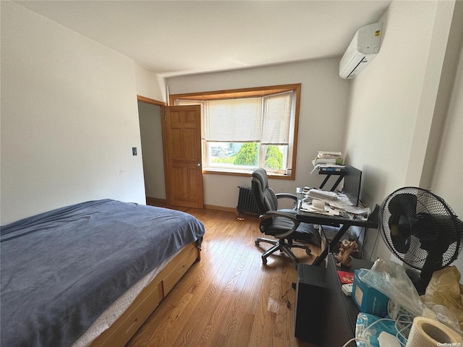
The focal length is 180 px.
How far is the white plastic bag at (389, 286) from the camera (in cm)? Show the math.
Opposite edges: (364, 273), (422, 313)
Physical size ≈ 27.7 cm
Apparent size = √((422 − 364)² + (313 − 273)²) = 70 px
Distance from the camera = focal length × physical size ÷ apparent size = 180 × 27.7 ÷ 70 = 71.2 cm
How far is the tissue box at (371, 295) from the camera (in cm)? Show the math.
Opposite edges: (354, 270), (386, 315)
Physical size ≈ 21.5 cm
Apparent size = √((386 − 354)² + (315 − 270)²) = 55 px
Distance from the camera = focal length × physical size ÷ apparent size = 180 × 21.5 ÷ 55 = 70.4 cm
